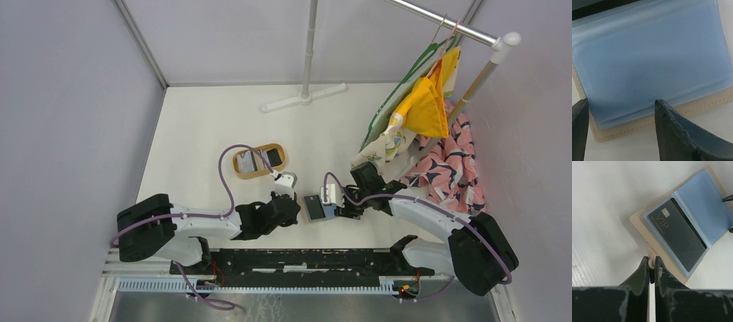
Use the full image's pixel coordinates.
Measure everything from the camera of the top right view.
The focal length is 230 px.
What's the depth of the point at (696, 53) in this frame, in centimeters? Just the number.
15.2
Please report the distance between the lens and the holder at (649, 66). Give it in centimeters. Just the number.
14.7
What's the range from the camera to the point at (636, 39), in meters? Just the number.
0.141
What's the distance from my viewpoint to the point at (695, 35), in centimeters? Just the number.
14.9
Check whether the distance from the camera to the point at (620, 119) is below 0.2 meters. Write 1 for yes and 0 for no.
1
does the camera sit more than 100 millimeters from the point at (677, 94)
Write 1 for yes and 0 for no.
1
